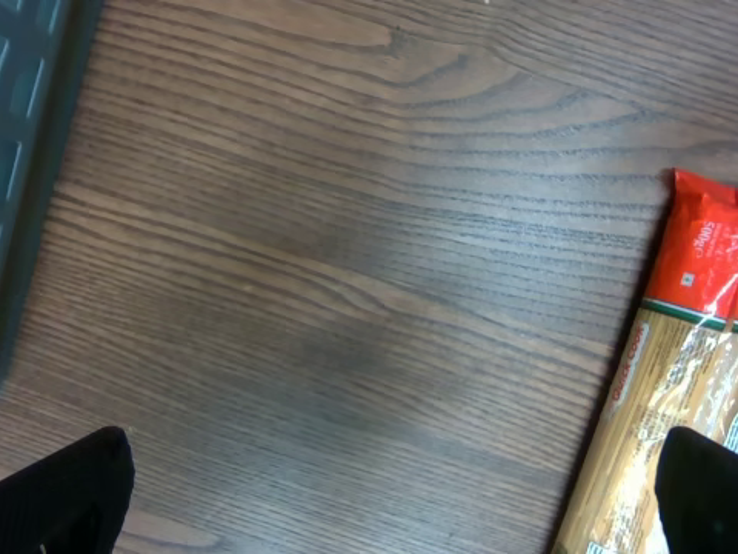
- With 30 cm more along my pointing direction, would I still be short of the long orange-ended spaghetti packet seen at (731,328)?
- No.
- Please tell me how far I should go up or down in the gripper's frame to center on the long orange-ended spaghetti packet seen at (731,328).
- Down 4.7 cm.
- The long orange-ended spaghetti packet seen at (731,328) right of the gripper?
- Yes.
